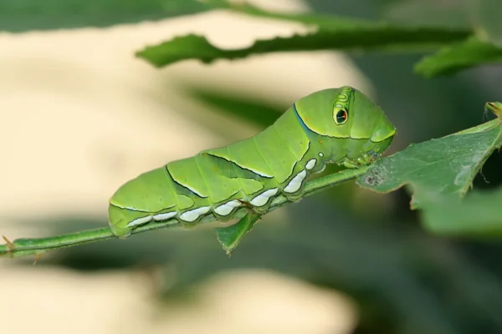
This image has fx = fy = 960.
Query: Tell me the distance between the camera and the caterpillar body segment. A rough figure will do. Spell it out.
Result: Thirteen centimetres.
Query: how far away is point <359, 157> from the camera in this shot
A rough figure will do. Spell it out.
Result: Fourteen centimetres.
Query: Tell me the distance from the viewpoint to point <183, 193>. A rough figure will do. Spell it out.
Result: Thirteen centimetres.
